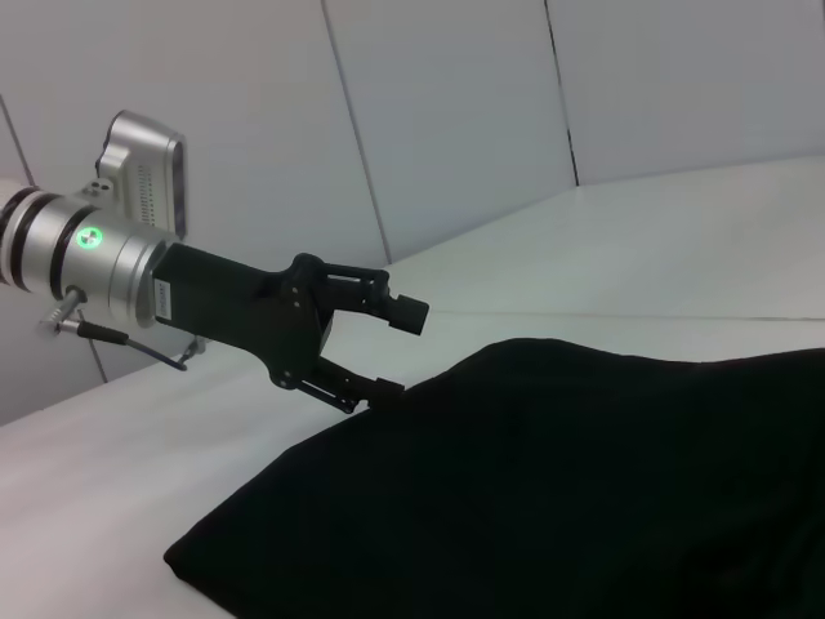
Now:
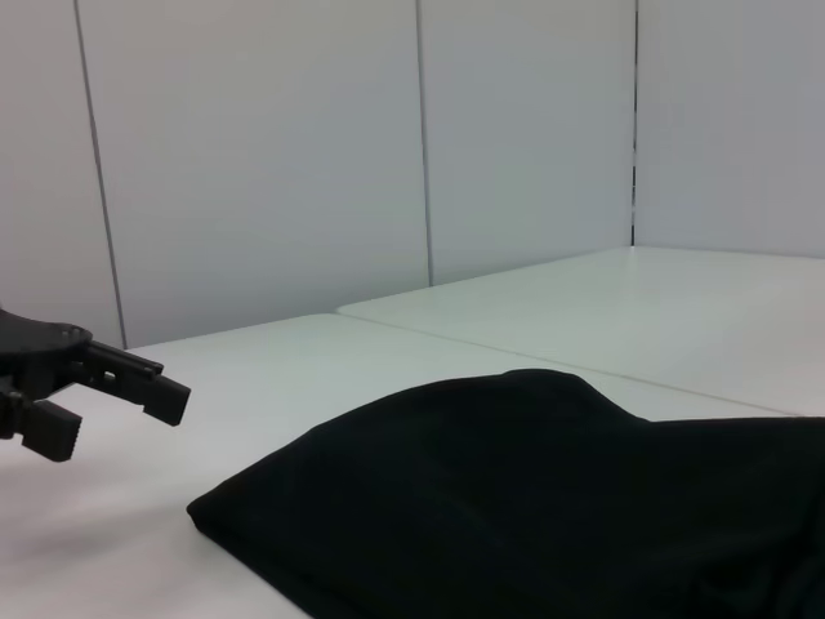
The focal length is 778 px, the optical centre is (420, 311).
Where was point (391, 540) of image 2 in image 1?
[374, 506]
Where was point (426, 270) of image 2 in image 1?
[382, 247]
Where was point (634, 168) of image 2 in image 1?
[565, 110]
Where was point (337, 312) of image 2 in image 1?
hidden
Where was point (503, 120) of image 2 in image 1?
[428, 89]
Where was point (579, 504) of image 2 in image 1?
[540, 439]
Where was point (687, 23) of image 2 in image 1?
out of view
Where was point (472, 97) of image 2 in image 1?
[393, 72]
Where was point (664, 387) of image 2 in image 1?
[613, 316]
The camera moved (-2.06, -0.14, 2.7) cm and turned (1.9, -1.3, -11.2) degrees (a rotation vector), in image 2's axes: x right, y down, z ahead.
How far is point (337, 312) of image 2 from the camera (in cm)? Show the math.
Same point in image 1: hidden, so can't triangulate
Estimated depth ~ 90.7 cm
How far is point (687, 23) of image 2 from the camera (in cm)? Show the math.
Same point in image 1: out of view, so can't triangulate
Estimated depth ~ 111.9 cm
